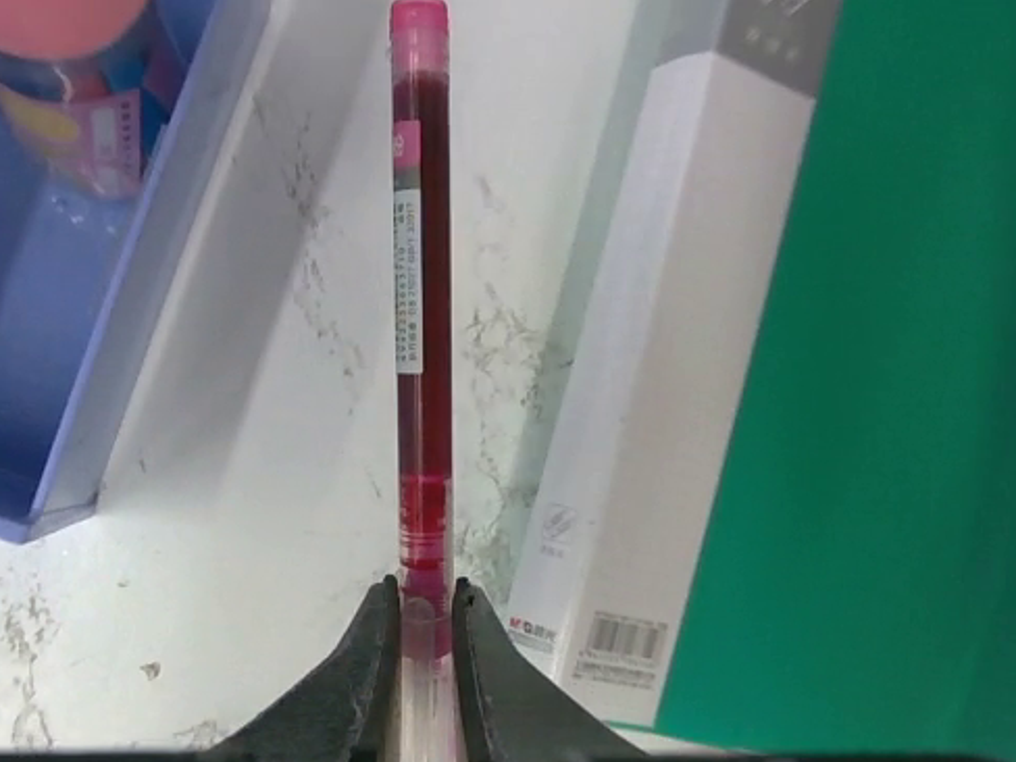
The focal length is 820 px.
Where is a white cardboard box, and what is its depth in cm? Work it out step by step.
Location: (673, 367)
Edge pixels: (586, 319), (749, 364)
Size in the image = √((749 − 586)² + (364 − 319)²) = 169 px
Real size ≈ 4.8 cm
Distance from the camera = focal length × real size / size in the image = 820 × 4.8 / 169 = 23.3 cm
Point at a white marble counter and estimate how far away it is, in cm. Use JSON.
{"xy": [280, 452], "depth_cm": 25.2}
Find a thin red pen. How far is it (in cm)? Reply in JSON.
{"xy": [419, 305], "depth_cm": 13.0}
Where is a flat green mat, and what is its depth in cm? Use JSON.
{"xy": [944, 367], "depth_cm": 24.6}
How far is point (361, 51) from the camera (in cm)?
25.3
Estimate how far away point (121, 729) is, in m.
0.25
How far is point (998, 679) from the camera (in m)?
0.26
